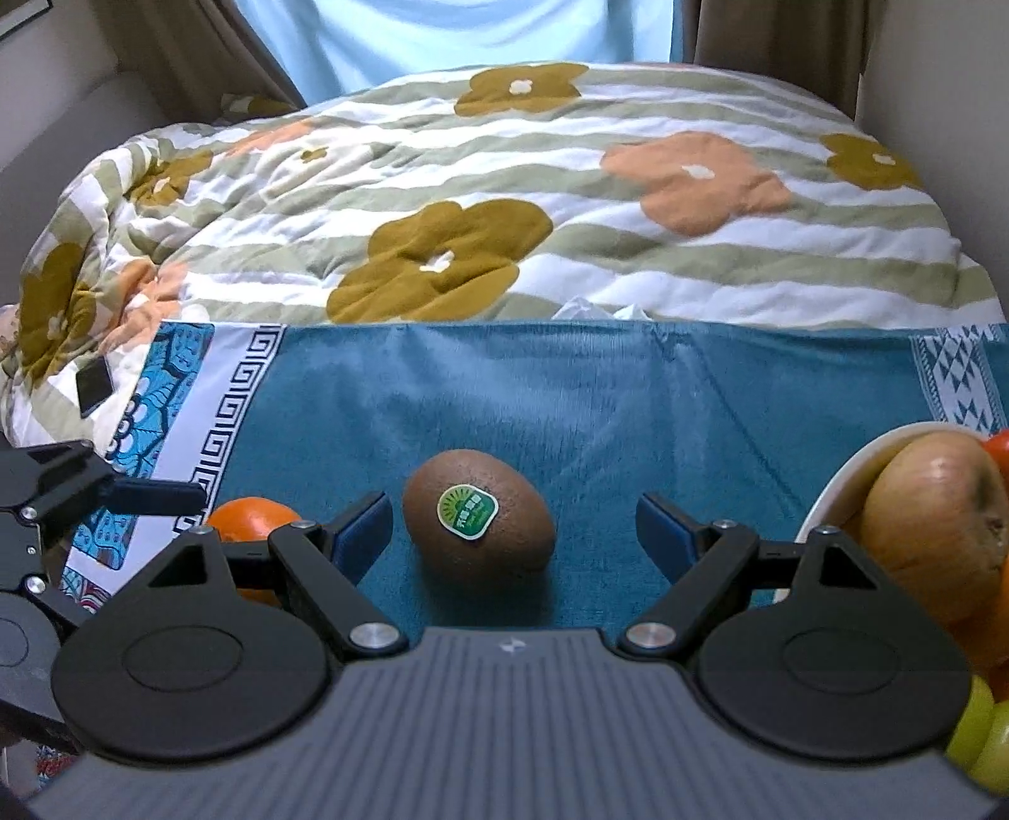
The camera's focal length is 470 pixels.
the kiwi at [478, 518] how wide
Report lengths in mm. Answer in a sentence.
To fit around the kiwi at [478, 518], the fingers should spread 51 mm.
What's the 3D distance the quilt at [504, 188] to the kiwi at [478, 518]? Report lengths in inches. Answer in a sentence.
Between the quilt at [504, 188] and the kiwi at [478, 518], the distance is 23.1 in.
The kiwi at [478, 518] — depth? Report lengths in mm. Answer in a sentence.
Looking through the camera, the kiwi at [478, 518] is about 158 mm away.
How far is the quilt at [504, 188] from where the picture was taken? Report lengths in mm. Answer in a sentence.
Along the camera's viewing axis, the quilt at [504, 188] is 640 mm out.
